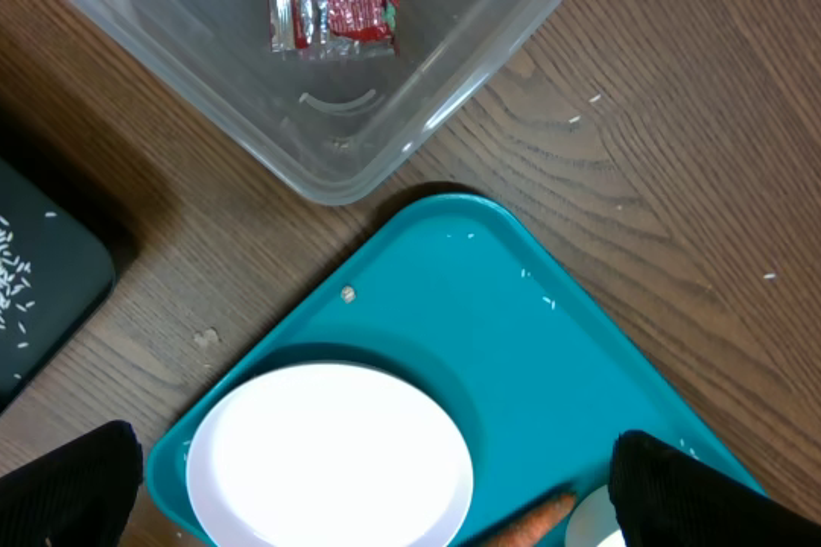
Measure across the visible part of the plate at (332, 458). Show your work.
Actual size ≈ 18.1 cm
Edge pixels: (187, 455), (469, 455)
Size in pixels = 469 − 187 = 282 px
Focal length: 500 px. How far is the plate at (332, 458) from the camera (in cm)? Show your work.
Distance = focal length × actual size / size in pixels = 500 × 18.1 / 282 = 32.1 cm
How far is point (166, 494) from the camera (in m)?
0.334
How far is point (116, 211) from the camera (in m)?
0.284
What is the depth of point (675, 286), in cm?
30.5
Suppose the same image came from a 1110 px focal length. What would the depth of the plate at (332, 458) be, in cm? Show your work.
Distance = focal length × actual size / size in pixels = 1110 × 18.1 / 282 = 71.2 cm
